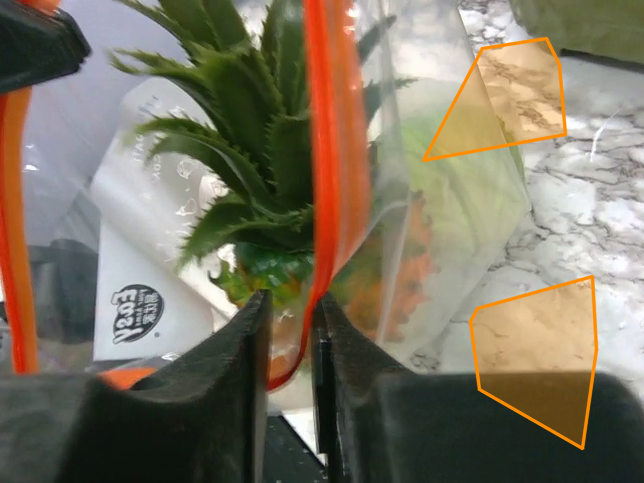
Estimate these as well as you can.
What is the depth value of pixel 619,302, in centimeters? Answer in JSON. {"result_cm": 26.2}
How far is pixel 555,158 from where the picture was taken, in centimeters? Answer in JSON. {"result_cm": 30.7}
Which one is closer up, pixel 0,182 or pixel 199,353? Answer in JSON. {"result": "pixel 199,353"}
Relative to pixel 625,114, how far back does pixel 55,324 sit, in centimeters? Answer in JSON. {"result_cm": 8.0}
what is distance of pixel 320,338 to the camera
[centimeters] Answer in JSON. {"result_cm": 9.9}
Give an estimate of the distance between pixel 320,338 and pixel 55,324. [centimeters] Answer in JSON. {"result_cm": 36.1}
